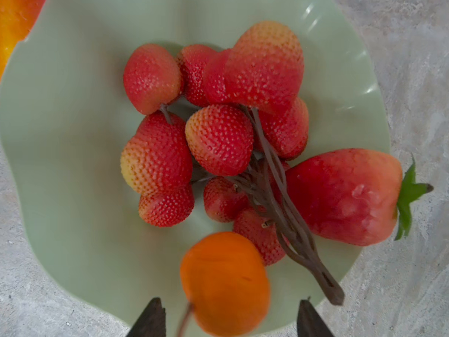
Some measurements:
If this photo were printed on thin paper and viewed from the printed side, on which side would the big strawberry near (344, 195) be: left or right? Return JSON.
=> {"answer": "right"}
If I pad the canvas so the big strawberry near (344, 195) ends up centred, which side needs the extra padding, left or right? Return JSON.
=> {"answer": "right"}
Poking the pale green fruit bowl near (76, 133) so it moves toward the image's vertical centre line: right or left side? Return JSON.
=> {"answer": "left"}
